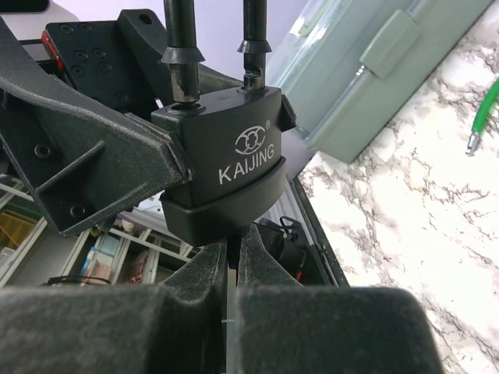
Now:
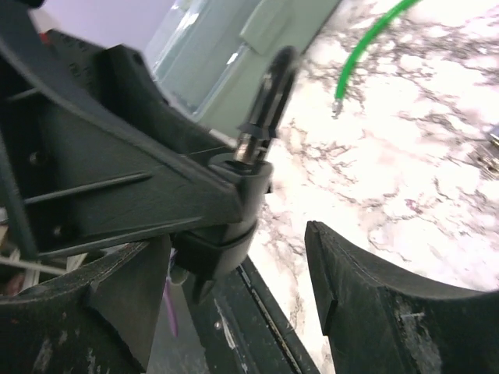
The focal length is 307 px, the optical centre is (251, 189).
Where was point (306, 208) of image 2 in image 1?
[425, 256]
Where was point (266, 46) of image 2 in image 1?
[388, 69]
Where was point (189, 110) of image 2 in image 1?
[301, 135]
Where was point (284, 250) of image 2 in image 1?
hidden
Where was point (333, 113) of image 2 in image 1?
[468, 149]
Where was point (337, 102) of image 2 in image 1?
[475, 136]
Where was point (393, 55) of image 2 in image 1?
out of view
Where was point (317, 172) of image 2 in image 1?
[441, 217]
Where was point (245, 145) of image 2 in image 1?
moved
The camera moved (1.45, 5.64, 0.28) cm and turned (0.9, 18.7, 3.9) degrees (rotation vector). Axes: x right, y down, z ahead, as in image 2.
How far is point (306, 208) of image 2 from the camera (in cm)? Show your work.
Match in image 1: (425, 256)
Lens distortion: small
With the camera's turn undone = (425, 256) rotated by (-0.9, -18.7, -3.9) degrees = (314, 246)
Shift in y = 246 - 208 = 38 px
Pixels from centre = 246 - 189 = 57 px
Depth = (focal length * move down - pixels from centre * move ahead) / shift = (307 * 5.64 - 57 * 0.28) / 38 = (1731.48 - 15.96) / 38 = 1715.52 / 38 = 45.1 cm
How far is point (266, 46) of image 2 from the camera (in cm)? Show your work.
Match in image 1: (388, 69)
Lens distortion: small
With the camera's turn undone = (388, 69) rotated by (-0.9, -18.7, -3.9) degrees = (272, 79)
Shift in y = 79 - 46 = 33 px
Pixels from centre = 79 - 189 = -110 px
Depth = (focal length * move down - pixels from centre * move ahead) / shift = (307 * 5.64 - (-110) * 0.28) / 33 = (1731.48 - (-30.8)) / 33 = 1762.28 / 33 = 53.4 cm
